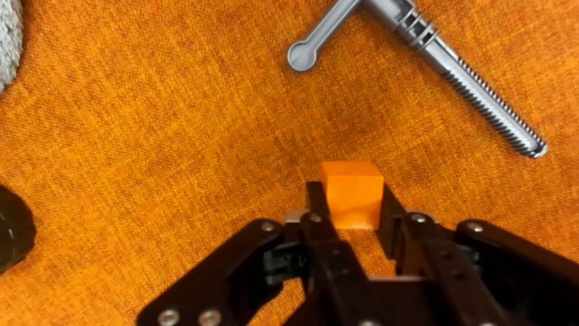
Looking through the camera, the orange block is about fifteen centimetres away.
